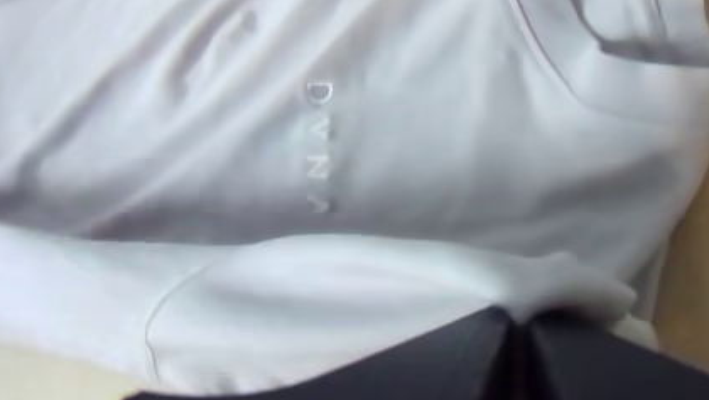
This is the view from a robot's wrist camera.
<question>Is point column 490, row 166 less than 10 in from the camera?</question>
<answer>Yes</answer>
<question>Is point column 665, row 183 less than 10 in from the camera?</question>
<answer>Yes</answer>
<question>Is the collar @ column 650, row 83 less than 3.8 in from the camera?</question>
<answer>No</answer>
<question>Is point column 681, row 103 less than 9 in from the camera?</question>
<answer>Yes</answer>
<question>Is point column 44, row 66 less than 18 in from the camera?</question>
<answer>Yes</answer>
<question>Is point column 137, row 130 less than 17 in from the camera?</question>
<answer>Yes</answer>
